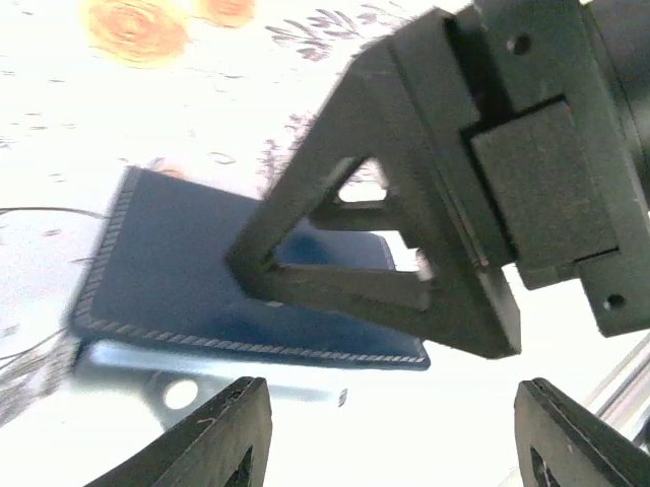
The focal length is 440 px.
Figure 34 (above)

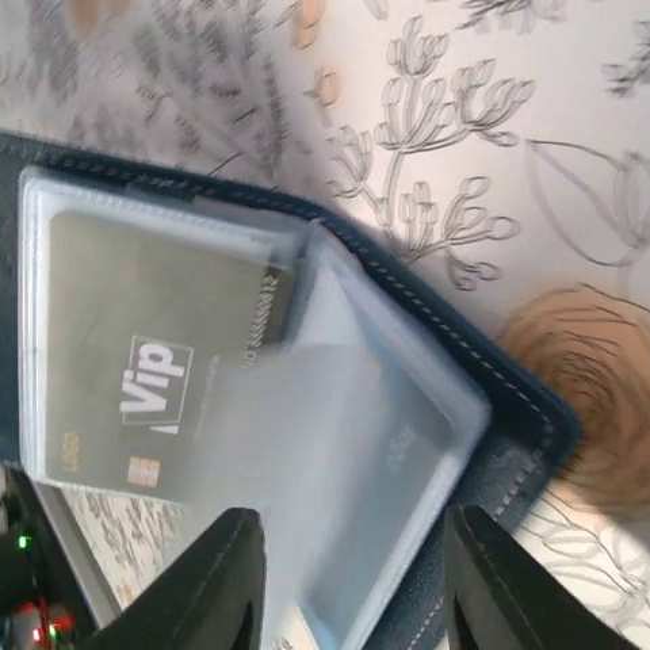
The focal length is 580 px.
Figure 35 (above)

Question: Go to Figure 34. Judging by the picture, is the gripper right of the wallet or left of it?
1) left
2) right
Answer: 2

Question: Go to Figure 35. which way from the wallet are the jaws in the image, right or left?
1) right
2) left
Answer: 2

